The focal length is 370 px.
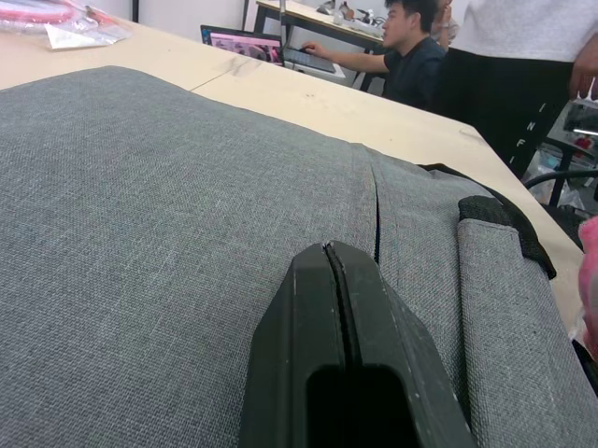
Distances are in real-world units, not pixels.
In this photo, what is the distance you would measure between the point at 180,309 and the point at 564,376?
0.317ft

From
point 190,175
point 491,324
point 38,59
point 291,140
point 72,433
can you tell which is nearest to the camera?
point 72,433

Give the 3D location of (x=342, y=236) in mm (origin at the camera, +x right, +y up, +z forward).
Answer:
(16, -3, 126)

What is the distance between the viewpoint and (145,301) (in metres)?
0.09

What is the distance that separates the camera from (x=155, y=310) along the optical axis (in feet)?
0.29

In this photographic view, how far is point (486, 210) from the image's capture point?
0.479 ft

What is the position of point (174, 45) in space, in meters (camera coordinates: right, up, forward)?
(-0.187, 0.279, 0.561)

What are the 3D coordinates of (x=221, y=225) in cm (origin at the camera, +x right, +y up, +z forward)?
(-2.3, 0.0, 11.6)

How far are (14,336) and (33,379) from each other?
11 millimetres

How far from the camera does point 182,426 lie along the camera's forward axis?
70mm

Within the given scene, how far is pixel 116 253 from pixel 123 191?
2.9 cm

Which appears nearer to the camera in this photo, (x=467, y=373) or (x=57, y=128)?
(x=467, y=373)

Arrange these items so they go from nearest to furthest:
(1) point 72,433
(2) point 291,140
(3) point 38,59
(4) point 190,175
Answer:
1. (1) point 72,433
2. (4) point 190,175
3. (2) point 291,140
4. (3) point 38,59

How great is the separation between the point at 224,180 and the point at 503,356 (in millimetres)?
103

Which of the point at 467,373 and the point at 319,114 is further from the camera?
the point at 319,114

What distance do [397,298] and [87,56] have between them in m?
0.47

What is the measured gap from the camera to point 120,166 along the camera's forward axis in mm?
130

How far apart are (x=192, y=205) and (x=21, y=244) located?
4.6 centimetres

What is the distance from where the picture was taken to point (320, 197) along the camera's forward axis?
14.4 centimetres

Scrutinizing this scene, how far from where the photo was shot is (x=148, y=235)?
10.5 centimetres

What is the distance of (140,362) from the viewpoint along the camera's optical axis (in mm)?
77

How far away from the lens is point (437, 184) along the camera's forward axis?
19.0cm

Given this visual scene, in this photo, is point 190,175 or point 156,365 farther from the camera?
point 190,175
